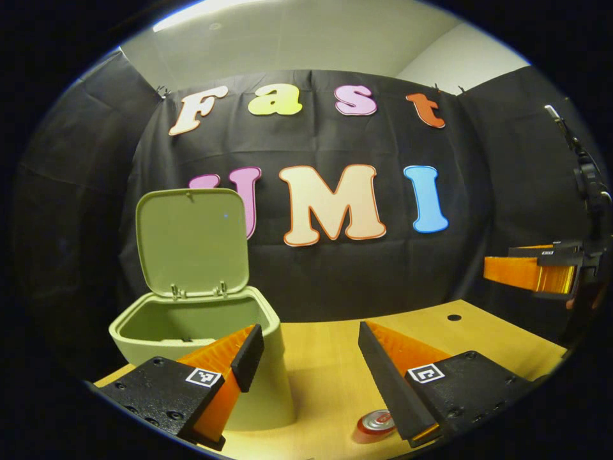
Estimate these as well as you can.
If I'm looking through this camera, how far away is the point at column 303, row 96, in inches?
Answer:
27.2 in
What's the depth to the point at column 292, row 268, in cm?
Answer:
66.8 cm
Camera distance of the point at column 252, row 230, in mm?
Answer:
659 mm
